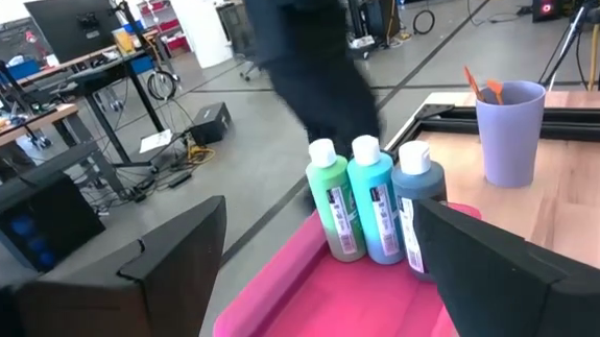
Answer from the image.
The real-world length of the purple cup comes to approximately 14.3 cm.
